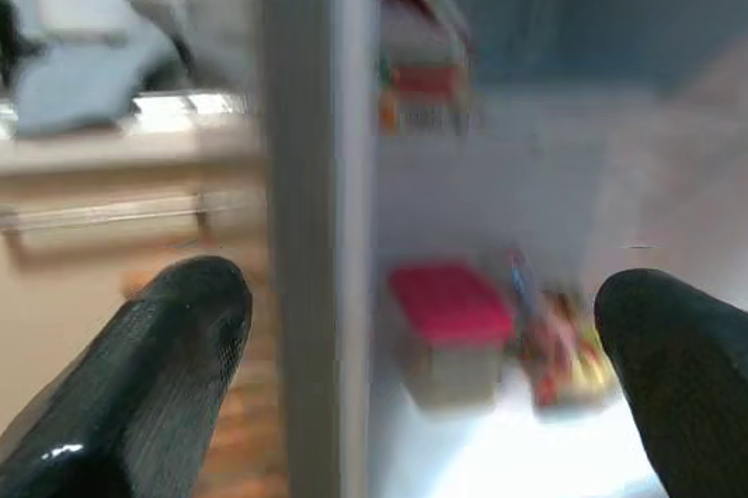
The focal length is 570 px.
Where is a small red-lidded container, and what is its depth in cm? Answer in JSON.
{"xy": [456, 316], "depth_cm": 36.6}
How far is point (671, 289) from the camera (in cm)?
8.4
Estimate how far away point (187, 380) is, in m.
0.073
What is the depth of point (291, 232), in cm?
16.7
